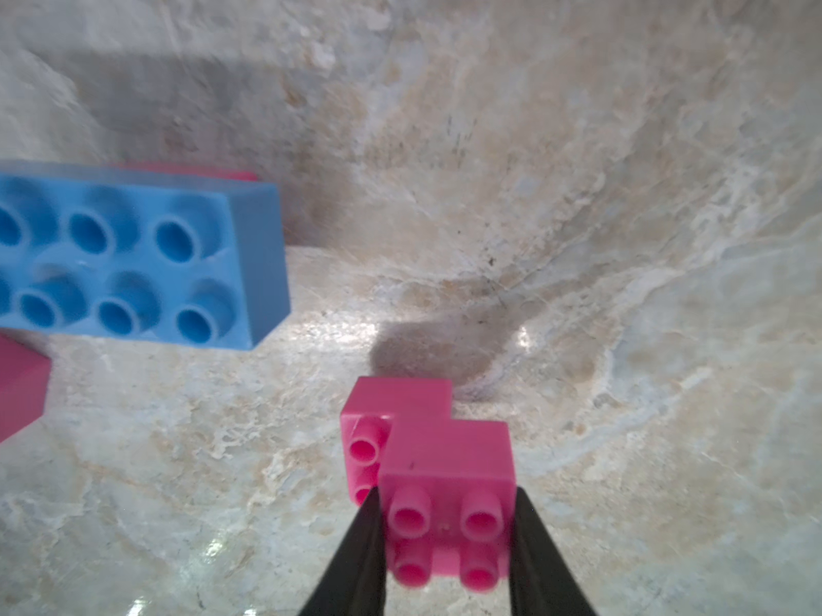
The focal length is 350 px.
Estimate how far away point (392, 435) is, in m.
0.090
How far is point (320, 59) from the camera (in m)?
0.088
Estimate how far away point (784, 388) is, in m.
0.118
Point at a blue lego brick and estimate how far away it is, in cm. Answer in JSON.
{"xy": [122, 253], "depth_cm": 6.6}
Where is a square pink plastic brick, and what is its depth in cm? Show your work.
Position in the image: (447, 484)
Opposite edges: (381, 501), (514, 507)
Span in the image = √((514 − 381)² + (507 − 501)²) = 133 px
Actual span ≈ 3.1 cm
Distance from the camera = focal length × actual span / span in the image = 350 × 3.1 / 133 = 8.2 cm
